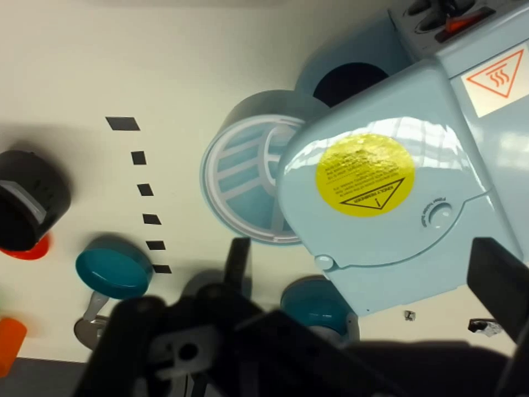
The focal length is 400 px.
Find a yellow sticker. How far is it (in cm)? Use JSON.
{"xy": [365, 175], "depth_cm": 26.8}
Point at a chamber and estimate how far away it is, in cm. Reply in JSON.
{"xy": [244, 182], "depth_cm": 33.2}
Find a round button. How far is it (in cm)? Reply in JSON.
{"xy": [441, 215], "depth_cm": 27.7}
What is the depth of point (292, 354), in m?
0.084
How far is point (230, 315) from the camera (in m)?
0.105
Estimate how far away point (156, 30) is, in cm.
42.9
